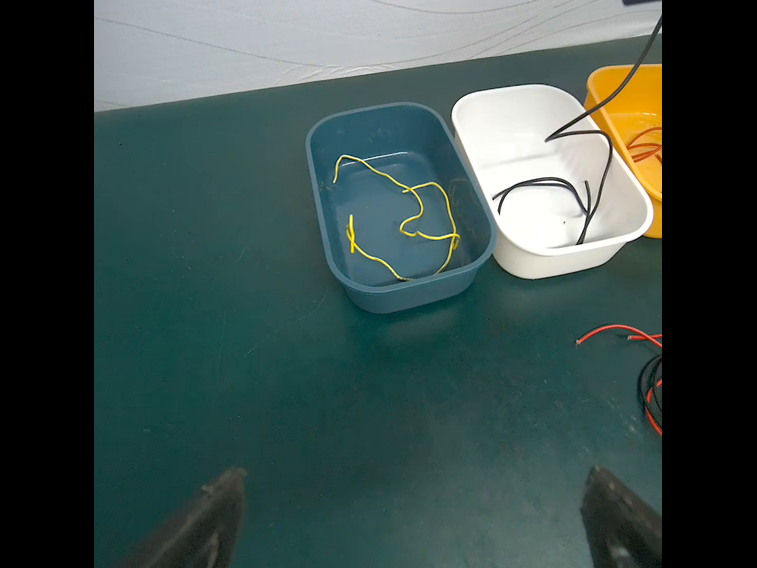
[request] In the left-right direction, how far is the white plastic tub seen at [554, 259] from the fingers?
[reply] right: 0.144 m
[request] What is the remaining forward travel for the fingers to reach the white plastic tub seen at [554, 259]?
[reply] 0.253 m
